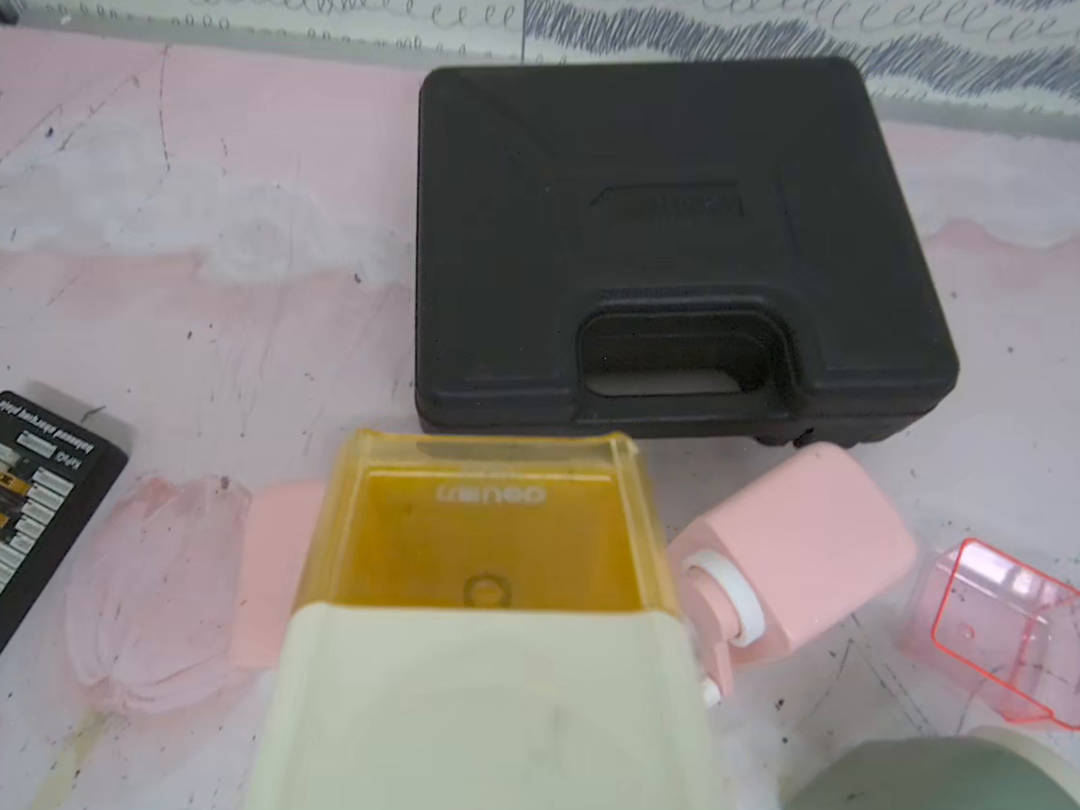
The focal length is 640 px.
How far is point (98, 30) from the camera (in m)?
0.46
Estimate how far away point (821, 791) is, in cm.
24.9
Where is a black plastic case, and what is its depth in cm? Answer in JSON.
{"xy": [668, 237], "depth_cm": 29.1}
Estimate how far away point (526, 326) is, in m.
0.28
